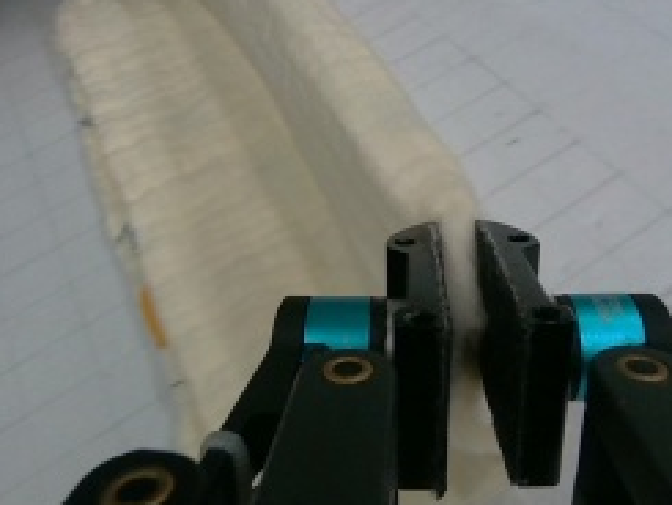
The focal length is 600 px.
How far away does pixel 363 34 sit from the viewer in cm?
25.3

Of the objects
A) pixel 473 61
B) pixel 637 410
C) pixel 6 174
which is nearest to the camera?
pixel 637 410

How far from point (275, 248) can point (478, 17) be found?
132mm

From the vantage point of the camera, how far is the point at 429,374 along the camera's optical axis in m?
0.077

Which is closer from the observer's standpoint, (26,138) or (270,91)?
(270,91)

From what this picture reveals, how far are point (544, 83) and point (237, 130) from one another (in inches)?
4.59

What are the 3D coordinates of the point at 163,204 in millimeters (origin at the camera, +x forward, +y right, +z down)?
(218, -60, -17)

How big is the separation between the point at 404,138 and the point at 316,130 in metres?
0.048

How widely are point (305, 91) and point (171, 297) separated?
77 mm

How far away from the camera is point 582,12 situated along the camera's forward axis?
0.229 meters

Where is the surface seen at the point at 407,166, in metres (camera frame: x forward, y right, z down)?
(0.135, 0.016, -0.020)

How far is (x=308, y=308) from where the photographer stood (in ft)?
0.283

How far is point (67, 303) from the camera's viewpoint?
206 millimetres

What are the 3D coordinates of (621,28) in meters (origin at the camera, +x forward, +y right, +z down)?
(0.219, 0.110, -0.086)

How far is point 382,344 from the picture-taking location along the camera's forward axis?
8.2 cm

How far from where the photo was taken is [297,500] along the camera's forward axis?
0.167 feet

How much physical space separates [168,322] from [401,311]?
0.126 metres

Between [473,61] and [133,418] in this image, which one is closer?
[133,418]

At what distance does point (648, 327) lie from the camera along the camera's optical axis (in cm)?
7.7

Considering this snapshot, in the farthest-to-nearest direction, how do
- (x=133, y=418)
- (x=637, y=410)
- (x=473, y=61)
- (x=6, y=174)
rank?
(x=6, y=174) > (x=473, y=61) > (x=133, y=418) > (x=637, y=410)

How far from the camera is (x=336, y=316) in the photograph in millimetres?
84

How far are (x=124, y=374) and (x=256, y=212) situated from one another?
6.5 cm

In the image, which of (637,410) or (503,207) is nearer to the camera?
(637,410)
